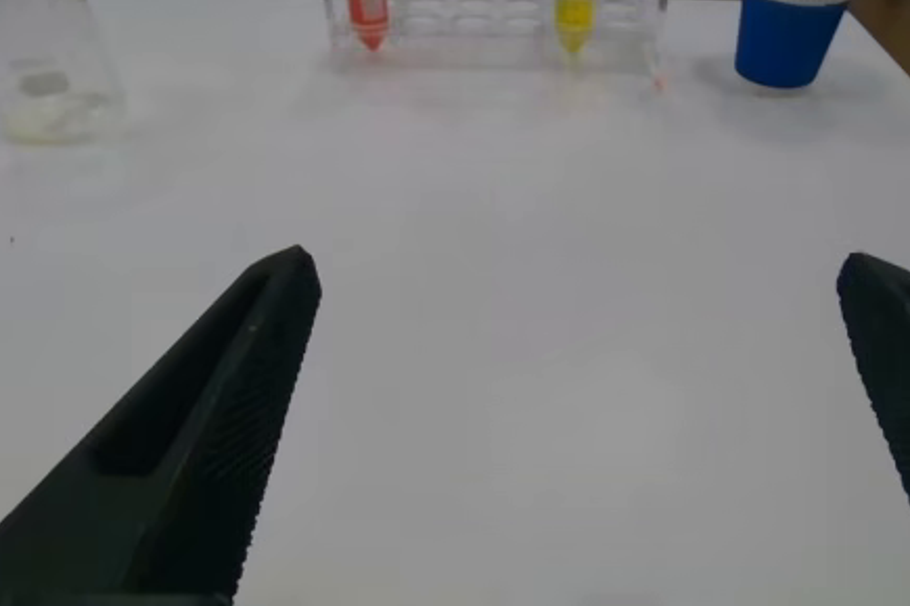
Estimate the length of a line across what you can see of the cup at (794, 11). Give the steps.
Actual size ~ 6.4 cm
Opposite edges: (743, 6), (841, 16)
Size in the image = sqrt((841 - 743)**2 + (16 - 6)**2) = 99 px
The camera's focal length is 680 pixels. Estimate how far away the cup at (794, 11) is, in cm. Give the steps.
Depth = focal length * actual size / size in the image = 680 * 6.4 / 99 = 44.0 cm
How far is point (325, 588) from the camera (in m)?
0.228
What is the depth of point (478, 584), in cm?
23.1
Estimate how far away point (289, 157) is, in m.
0.421
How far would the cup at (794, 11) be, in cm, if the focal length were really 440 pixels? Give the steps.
Depth = focal length * actual size / size in the image = 440 * 6.4 / 99 = 28.4 cm
